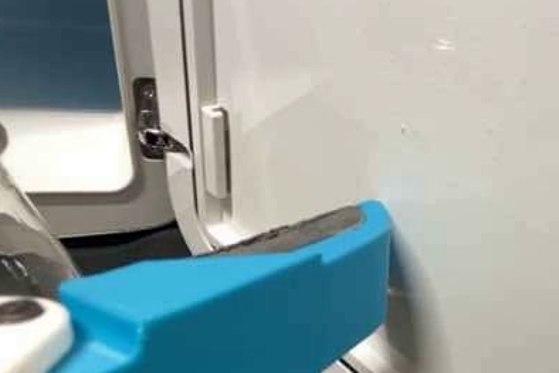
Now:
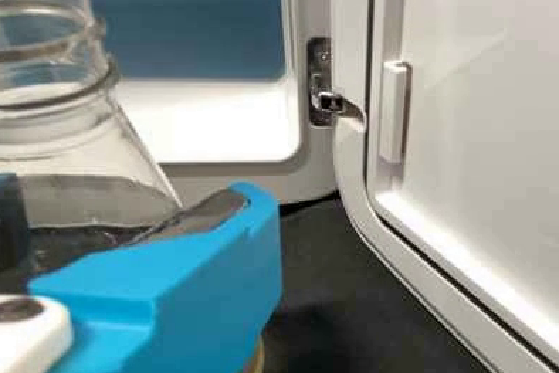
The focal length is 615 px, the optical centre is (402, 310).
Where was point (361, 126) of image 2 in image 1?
[188, 163]
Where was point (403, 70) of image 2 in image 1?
[219, 115]
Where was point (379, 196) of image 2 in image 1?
[210, 228]
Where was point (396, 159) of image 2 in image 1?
[222, 194]
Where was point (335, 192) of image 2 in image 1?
[173, 221]
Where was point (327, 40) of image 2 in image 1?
[152, 80]
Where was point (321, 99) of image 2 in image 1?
[147, 136]
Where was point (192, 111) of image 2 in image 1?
[24, 141]
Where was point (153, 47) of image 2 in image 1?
out of view
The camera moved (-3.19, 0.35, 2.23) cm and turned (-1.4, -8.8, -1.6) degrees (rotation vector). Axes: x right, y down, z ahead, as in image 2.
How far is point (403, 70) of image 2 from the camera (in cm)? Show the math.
In image 1: (219, 115)
Lens distortion: small
Without the rotation = (219, 115) rotated by (1.4, 8.8, 1.6) degrees = (323, 101)
Disparity in x = 323 - 403 = -80 px
Pixels from centre = 323 - 402 = -79 px
Depth = (focal length * move right - pixels from centre * move ahead) / disparity = (615 * (-3.19) - (-79) * 2.23) / (-80) = (-1961.85 - (-176.17)) / (-80) = -1785.68 / (-80) = 22.3 cm
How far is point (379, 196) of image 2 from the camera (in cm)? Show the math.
In image 1: (210, 228)
Lens distortion: small
Without the rotation = (210, 228) rotated by (1.4, 8.8, 1.6) degrees = (312, 212)
Disparity in x = 312 - 379 = -67 px
Pixels from centre = 312 - 402 = -90 px
Depth = (focal length * move right - pixels from centre * move ahead) / disparity = (615 * (-3.19) - (-90) * 2.23) / (-67) = (-1961.85 - (-200.7)) / (-67) = -1761.15 / (-67) = 26.3 cm
